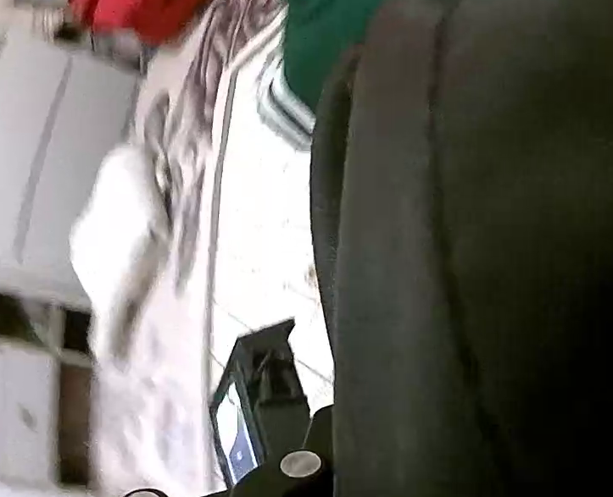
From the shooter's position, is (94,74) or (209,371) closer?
(209,371)

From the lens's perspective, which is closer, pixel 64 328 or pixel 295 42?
pixel 295 42

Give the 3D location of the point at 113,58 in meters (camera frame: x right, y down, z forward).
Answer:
(-0.937, -0.848, 2.191)

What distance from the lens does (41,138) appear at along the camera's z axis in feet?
6.02

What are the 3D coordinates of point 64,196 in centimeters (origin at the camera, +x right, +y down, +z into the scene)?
(-93.8, -18.6, 182.7)

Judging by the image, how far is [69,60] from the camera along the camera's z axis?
200.0cm

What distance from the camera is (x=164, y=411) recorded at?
69.3cm

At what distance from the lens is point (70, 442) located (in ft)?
5.44

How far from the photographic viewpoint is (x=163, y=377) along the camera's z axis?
2.361 ft

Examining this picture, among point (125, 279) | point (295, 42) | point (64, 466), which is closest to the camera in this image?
point (295, 42)

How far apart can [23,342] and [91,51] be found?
50.31 inches

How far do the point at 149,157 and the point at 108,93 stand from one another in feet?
4.29

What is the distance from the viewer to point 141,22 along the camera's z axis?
115.3 centimetres

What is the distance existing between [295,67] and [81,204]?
5.366ft

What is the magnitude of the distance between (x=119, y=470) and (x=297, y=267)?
657 millimetres

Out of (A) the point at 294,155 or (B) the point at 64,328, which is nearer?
(A) the point at 294,155

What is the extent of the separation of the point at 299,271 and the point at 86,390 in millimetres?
1638

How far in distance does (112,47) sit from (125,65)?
0.402 ft

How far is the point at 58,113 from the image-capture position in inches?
75.10

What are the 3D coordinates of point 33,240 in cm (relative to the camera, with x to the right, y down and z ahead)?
(-100.6, -2.2, 170.8)

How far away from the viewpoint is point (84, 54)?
2.06 metres

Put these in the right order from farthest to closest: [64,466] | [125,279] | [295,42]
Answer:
[64,466]
[125,279]
[295,42]

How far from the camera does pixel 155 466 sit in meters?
0.70
